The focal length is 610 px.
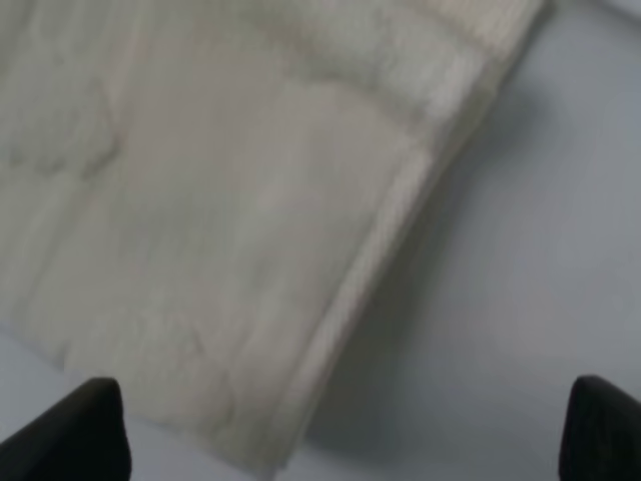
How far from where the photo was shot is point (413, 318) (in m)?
0.159

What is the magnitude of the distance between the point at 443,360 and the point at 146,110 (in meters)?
0.098

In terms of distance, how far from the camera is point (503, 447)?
0.542ft

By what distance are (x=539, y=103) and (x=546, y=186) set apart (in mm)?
20

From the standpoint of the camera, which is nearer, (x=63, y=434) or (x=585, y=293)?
(x=63, y=434)

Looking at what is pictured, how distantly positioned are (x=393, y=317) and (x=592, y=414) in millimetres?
65

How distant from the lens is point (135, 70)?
146 mm

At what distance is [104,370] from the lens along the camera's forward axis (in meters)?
0.160

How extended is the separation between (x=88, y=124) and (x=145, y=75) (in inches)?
0.75

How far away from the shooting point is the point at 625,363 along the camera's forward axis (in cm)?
15.5

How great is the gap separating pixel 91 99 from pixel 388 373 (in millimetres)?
102

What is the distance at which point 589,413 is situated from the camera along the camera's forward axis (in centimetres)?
10.1

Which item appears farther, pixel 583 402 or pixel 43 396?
pixel 43 396

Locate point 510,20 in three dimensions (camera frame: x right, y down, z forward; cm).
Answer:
(4.1, -4.8, 13.4)

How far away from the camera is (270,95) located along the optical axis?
14.2cm

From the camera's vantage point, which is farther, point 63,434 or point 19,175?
point 19,175

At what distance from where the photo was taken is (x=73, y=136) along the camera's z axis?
5.95 inches

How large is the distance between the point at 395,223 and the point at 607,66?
2.29 inches

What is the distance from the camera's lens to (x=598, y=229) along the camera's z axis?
148 millimetres

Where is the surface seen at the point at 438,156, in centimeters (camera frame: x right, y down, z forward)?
(2.6, -1.9, 13.4)

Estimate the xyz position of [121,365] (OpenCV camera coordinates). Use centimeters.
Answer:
(-5.1, 3.1, 15.8)
